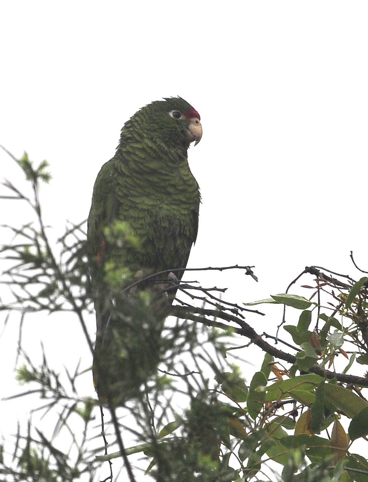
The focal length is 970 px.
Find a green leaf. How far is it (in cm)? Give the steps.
Position in the image: (291, 386)
Opposite edges: (265, 394), (321, 377)
Span in the image = √((321 - 265)² + (394 - 377)²) = 59 px
Physical span ≈ 6.0 cm
Depth = focal length × physical span / span in the image = 970 × 6.0 / 59 = 98.6 cm
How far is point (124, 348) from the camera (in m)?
0.785
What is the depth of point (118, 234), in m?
0.782
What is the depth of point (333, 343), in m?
1.028
